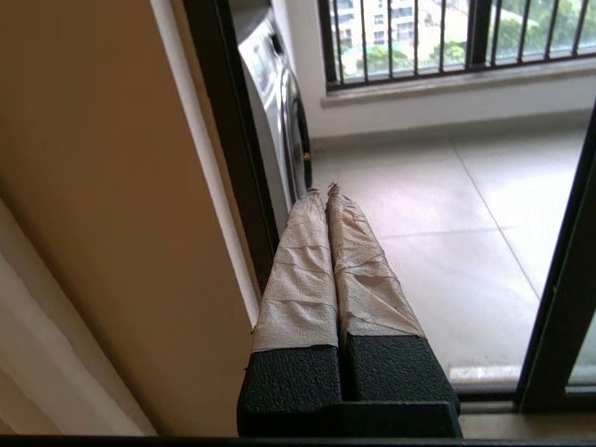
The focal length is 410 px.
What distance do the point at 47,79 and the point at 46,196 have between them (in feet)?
0.535

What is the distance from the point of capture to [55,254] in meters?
0.588

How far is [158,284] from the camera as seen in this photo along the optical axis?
623 millimetres

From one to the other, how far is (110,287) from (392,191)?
4.860ft

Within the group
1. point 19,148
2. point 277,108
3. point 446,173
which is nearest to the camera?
point 19,148

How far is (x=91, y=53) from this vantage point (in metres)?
0.409

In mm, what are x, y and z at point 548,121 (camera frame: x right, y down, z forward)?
(1311, -535, 2159)

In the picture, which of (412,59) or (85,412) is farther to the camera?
(412,59)

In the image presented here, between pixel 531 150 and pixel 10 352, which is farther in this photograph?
pixel 531 150

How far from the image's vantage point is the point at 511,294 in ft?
4.438

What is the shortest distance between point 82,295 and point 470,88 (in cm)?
205.7

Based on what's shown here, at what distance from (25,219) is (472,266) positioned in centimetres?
137.6

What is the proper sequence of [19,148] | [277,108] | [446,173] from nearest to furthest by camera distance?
1. [19,148]
2. [277,108]
3. [446,173]

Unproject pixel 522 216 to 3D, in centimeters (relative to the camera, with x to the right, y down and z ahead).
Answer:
(88.9, -2.6, 162.7)

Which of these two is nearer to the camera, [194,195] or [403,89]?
[194,195]

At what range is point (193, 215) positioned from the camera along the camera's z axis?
1.757 feet

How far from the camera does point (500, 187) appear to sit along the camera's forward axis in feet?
5.855

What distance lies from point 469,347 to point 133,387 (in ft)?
3.111

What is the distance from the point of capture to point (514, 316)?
1.288 m

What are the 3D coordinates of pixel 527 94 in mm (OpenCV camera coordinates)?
(1168, -656, 2097)

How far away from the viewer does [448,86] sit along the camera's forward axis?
6.883ft

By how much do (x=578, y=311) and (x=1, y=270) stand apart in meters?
0.921

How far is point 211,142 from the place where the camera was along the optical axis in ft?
1.776
